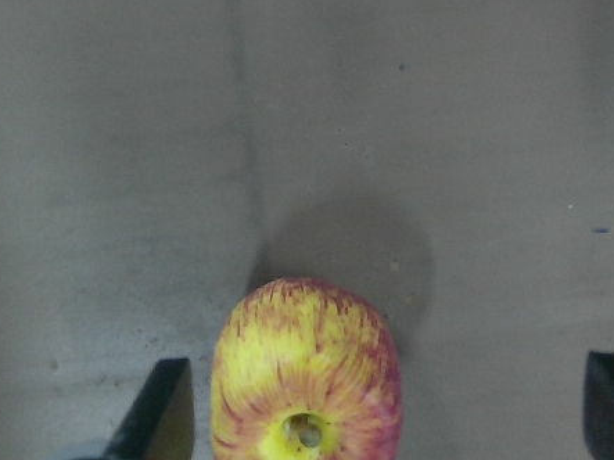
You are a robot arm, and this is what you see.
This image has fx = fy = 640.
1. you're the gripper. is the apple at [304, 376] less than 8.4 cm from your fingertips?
Yes.
